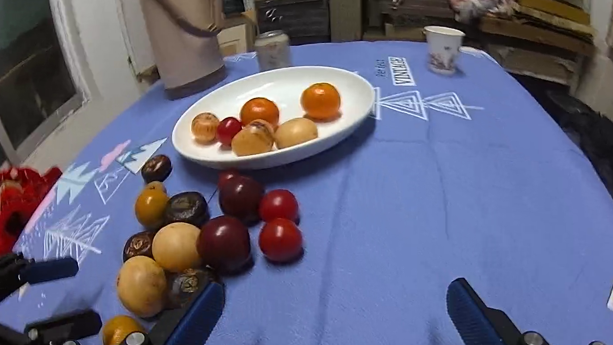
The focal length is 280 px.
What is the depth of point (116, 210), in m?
0.256
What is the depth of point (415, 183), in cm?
24.0
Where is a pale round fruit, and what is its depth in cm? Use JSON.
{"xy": [175, 253], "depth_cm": 17.4}
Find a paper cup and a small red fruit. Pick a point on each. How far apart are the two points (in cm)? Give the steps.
Paper cup: pixel (443, 40), depth ≈ 39.1 cm
Small red fruit: pixel (279, 202), depth ≈ 20.4 cm
Gap in the image plane ≈ 36.8 cm
Depth gap = 39.1 - 20.4 = 18.7 cm
Total distance = sqrt(gap in the image plane^2 + depth gap^2) = sqrt(36.8^2 + 18.7^2) = 41.3 cm
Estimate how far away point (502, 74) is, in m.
0.429
